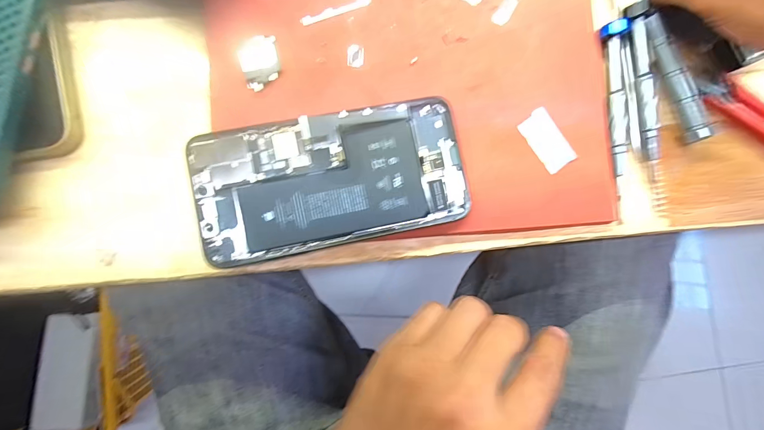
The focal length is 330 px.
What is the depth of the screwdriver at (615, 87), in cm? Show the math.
Opposite edges: (617, 18), (615, 175)
Actual size parallel to the image plane: about 10.0 cm
Apparent size = sqrt((617 - 615)^2 + (175 - 18)^2) = 157 px
Distance from the camera = focal length * actual size / apparent size = 330 * 10.0 / 157 = 21.0 cm
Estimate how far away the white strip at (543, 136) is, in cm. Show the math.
Opposite edges: (529, 115), (565, 166)
Actual size parallel to the image plane: about 3.9 cm
Apparent size = sqrt((565 - 529)^2 + (166 - 115)^2) = 62 px
Distance from the camera = focal length * actual size / apparent size = 330 * 3.9 / 62 = 20.8 cm
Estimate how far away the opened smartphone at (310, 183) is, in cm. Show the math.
Opposite edges: (194, 207), (460, 156)
Actual size parallel to the image plane: about 15.6 cm
Apparent size = sqrt((460 - 194)^2 + (207 - 156)^2) = 271 px
Distance from the camera = focal length * actual size / apparent size = 330 * 15.6 / 271 = 19.0 cm
